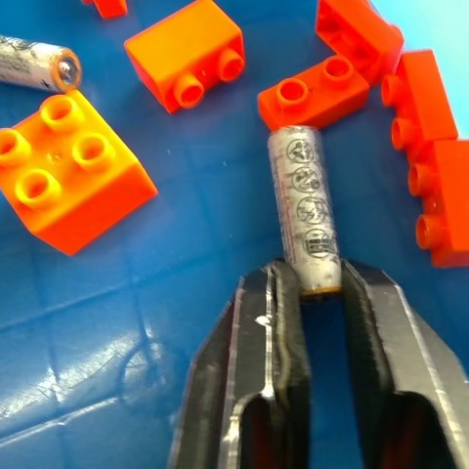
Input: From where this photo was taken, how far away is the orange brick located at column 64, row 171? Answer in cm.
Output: It's roughly 9.5 centimetres from the lens.
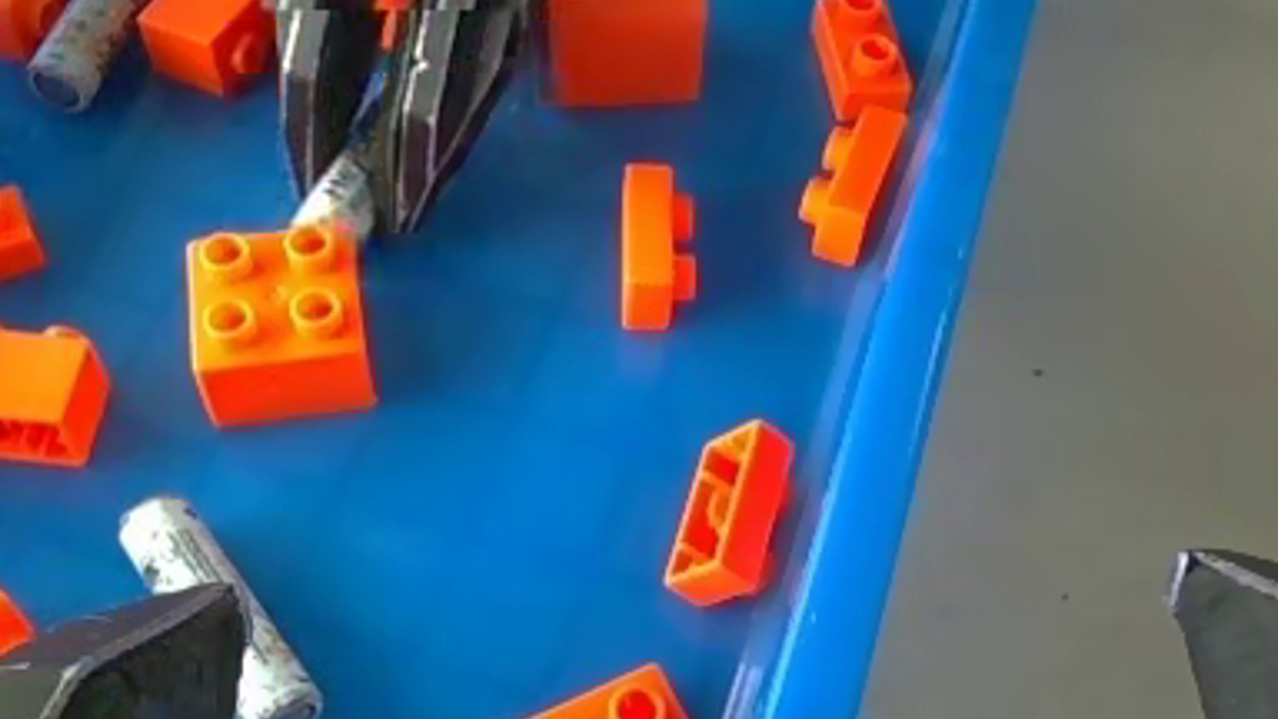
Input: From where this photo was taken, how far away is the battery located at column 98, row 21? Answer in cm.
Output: It's roughly 27.2 centimetres from the lens.
